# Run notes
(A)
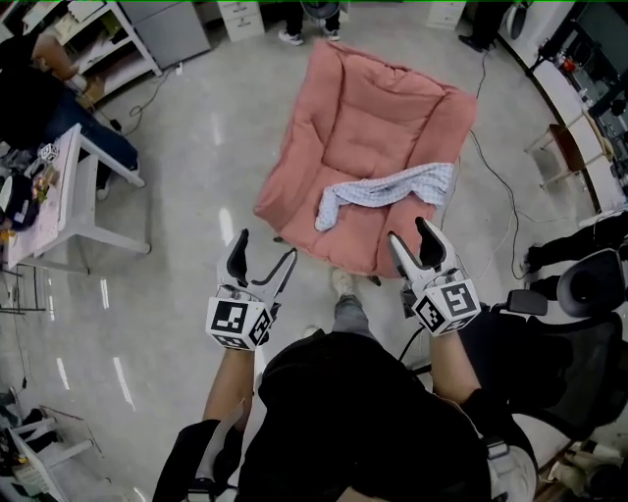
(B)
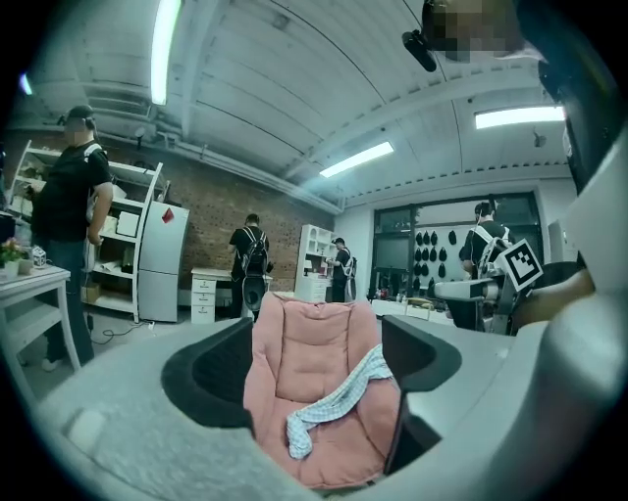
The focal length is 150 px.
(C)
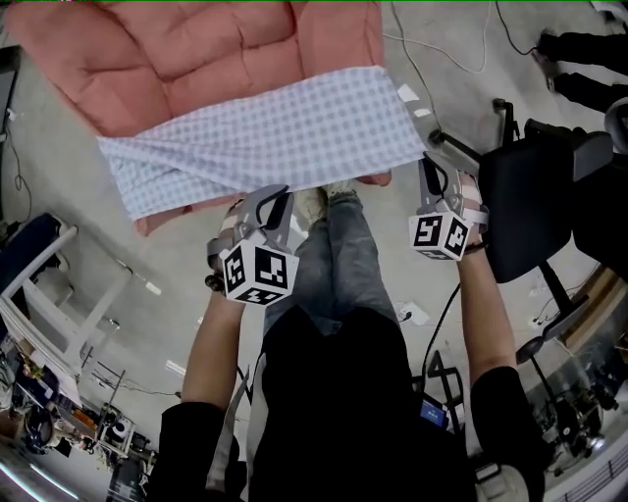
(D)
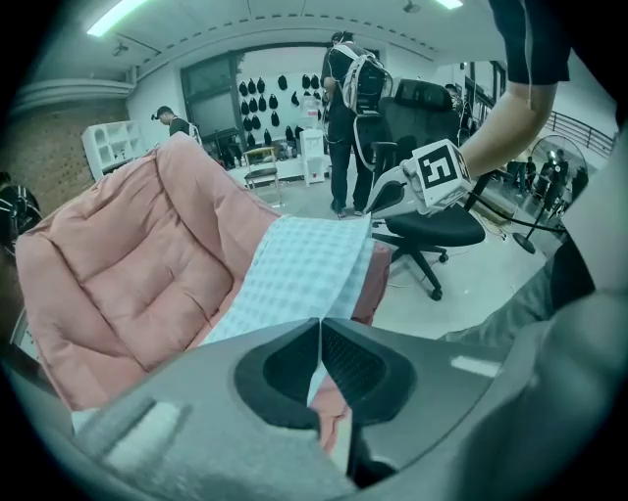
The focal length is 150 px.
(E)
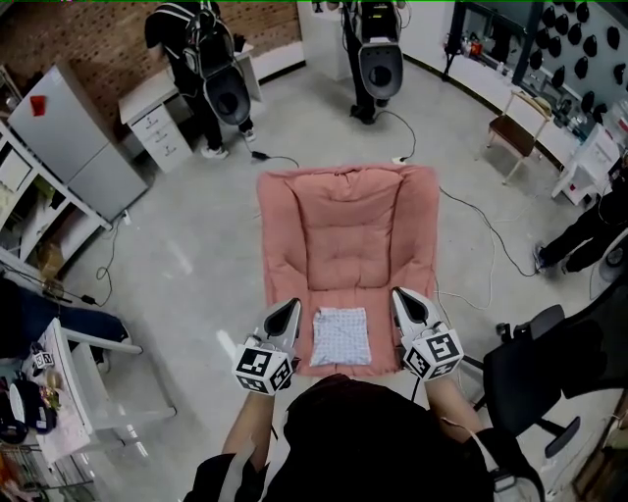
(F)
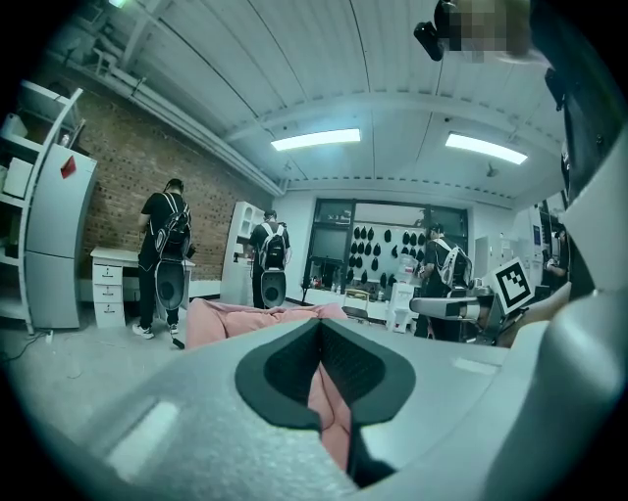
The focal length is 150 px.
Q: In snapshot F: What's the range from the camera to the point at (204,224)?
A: 6.9 feet
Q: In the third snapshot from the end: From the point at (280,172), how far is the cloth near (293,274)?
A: 8.6 feet
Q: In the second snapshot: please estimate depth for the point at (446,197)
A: 7.4 feet
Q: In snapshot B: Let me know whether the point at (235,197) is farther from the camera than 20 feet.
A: nope
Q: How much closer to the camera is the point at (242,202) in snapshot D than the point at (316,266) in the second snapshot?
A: 10.2 feet
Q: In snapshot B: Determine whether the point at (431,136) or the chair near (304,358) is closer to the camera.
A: the chair near (304,358)
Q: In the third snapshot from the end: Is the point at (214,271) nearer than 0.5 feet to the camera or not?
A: nope
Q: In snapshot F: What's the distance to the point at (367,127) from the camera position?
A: 5.3 feet
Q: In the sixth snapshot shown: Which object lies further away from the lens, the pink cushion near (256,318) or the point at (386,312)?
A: the point at (386,312)
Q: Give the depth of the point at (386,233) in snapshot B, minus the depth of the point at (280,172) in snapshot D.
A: 2.8 feet
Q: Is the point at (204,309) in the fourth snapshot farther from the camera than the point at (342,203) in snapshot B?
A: nope
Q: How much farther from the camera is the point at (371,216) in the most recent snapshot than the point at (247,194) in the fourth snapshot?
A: 9.1 feet
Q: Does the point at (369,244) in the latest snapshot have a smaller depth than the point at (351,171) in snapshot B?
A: nope
